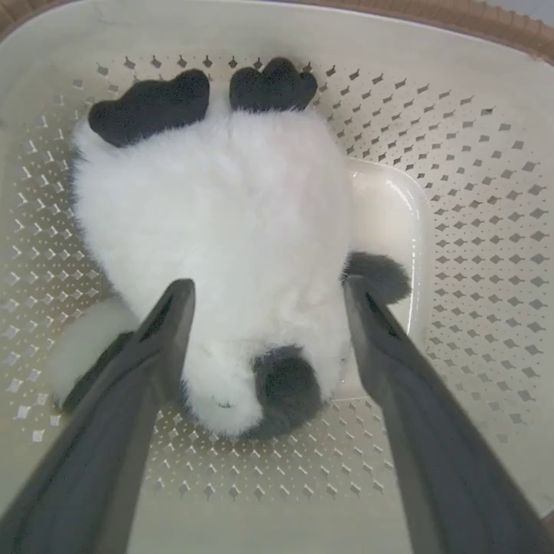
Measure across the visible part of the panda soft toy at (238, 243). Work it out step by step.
Real span ≈ 18.5 cm
Edges: (162, 81), (317, 412)
Span in pixels = √((317 - 162)² + (412 - 81)²) = 365 px
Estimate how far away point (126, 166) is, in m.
0.17
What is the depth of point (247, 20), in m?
0.15
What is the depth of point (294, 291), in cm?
18.4
